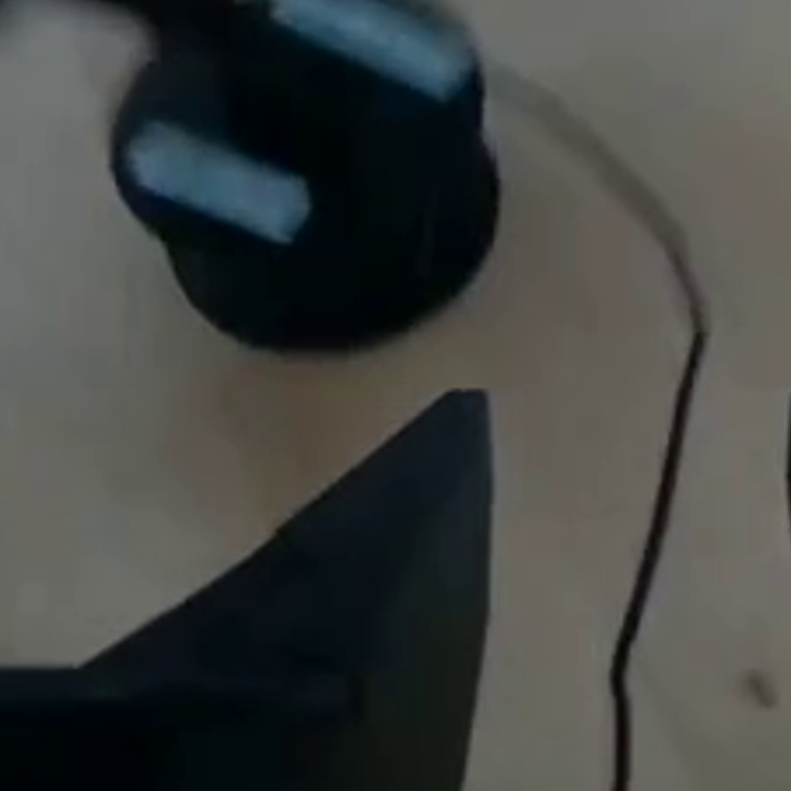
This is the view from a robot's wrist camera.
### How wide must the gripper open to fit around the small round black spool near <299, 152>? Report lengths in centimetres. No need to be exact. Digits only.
7

